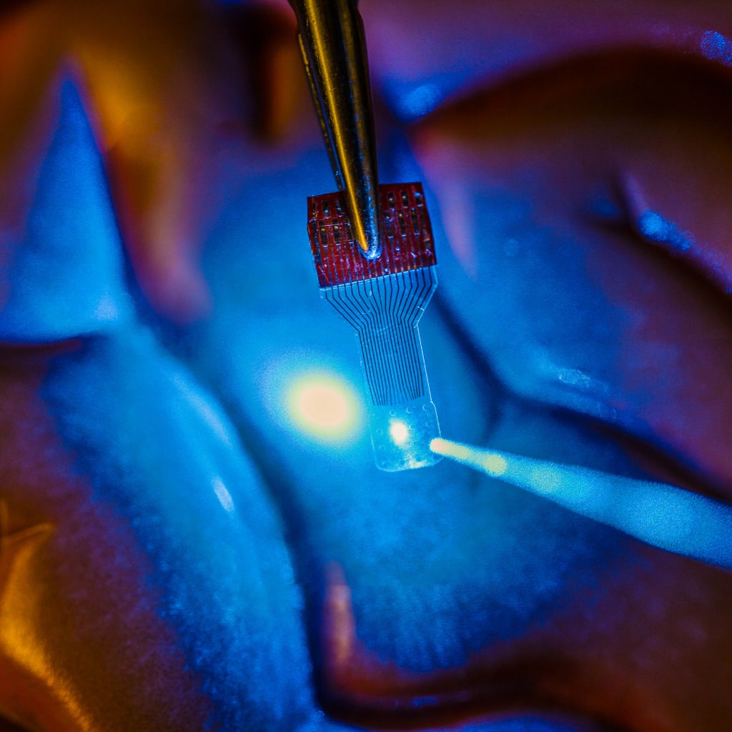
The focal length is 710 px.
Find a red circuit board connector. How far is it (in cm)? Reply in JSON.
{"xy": [394, 239], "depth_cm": 4.9}
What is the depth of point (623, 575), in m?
0.049
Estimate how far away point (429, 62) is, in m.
0.051
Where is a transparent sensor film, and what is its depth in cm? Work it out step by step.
Location: (385, 314)
Edge pixels: (380, 187), (409, 466)
Apparent size = sqrt((409 - 380)^2 + (466 - 187)^2) = 281 px
Real size: about 2.2 cm
Depth = focal length * real size / apparent size = 710 * 2.2 / 281 = 5.6 cm
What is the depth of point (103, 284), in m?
0.054
